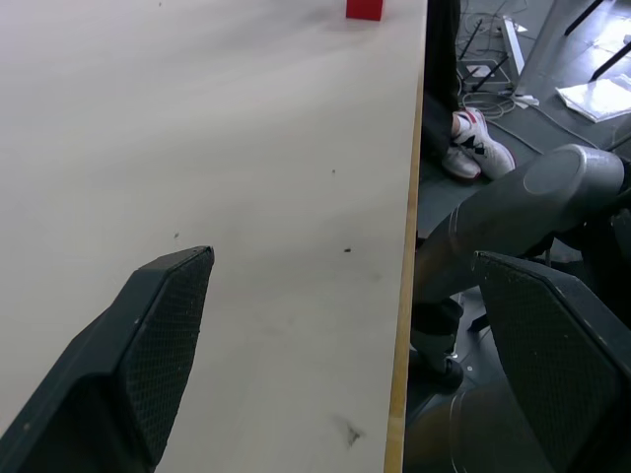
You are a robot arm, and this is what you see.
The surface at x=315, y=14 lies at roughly 34cm from the camera.
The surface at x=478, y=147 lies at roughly 117cm from the camera.
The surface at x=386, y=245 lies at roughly 18cm from the camera.
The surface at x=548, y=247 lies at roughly 41cm from the camera.
